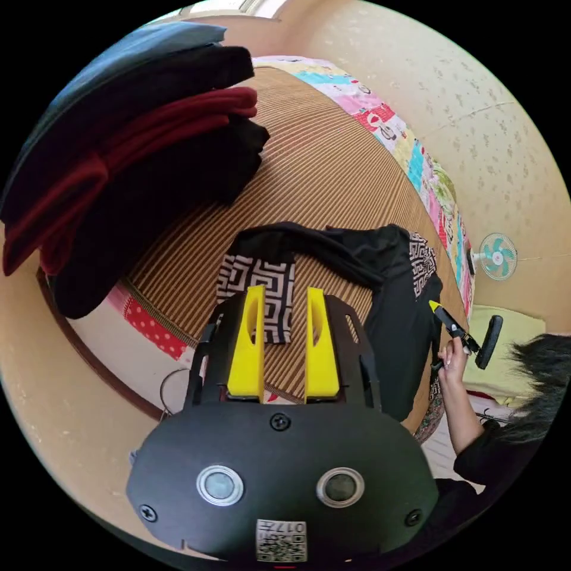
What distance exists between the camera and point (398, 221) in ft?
1.22
